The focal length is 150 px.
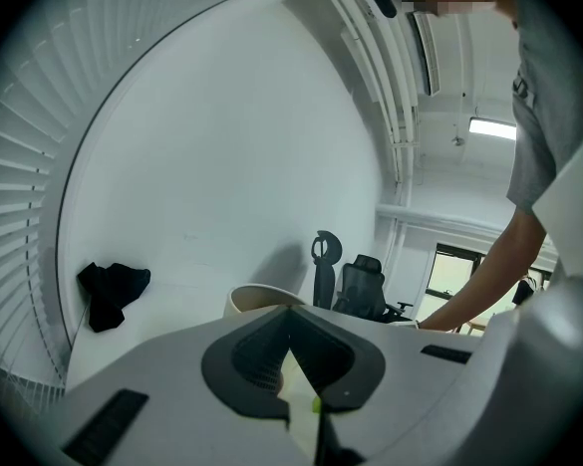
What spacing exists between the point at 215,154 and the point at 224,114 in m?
0.180

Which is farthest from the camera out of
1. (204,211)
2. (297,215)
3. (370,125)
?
(370,125)

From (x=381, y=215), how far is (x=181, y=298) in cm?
303.0

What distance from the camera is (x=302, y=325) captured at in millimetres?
91

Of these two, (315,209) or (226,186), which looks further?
(315,209)

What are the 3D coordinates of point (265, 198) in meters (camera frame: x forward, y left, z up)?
(0.728, 0.129, 0.171)

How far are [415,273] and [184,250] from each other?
10.262 ft

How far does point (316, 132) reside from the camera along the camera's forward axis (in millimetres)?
904

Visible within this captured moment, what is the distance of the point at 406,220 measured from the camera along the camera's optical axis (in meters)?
2.273

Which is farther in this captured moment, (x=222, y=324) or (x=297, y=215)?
(x=297, y=215)

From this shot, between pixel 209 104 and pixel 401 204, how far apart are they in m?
3.029

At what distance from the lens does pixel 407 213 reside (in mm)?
2137

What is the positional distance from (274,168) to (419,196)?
9.350ft

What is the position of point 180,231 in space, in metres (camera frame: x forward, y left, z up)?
(0.476, 0.404, 0.005)

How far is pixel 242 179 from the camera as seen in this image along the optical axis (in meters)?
0.618

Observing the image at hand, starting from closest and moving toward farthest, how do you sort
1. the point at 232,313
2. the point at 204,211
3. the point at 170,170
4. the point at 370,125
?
the point at 232,313 → the point at 170,170 → the point at 204,211 → the point at 370,125

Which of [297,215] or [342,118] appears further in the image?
[342,118]

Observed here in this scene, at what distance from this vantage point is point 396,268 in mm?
2339

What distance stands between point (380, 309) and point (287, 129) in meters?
2.137

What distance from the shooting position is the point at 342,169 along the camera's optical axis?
4.104ft

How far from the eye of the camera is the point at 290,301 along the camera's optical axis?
13.47 inches

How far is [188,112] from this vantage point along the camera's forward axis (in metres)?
0.384

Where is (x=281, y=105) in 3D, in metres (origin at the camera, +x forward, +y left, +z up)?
(0.658, 0.052, 0.686)
